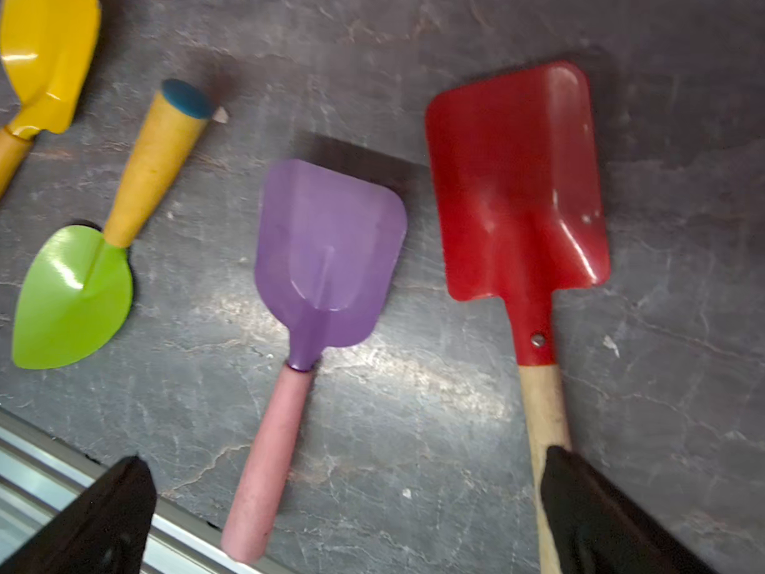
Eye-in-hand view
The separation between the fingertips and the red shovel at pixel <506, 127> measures 146 mm.
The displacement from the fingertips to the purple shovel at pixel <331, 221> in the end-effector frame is 7 mm left, 3 mm up and 127 mm forward.
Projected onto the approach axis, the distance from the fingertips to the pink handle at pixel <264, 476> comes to 84 mm.
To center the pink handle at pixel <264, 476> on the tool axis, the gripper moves 42 mm left and 115 mm down.
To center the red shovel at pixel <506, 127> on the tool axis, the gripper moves 69 mm right and 48 mm up.
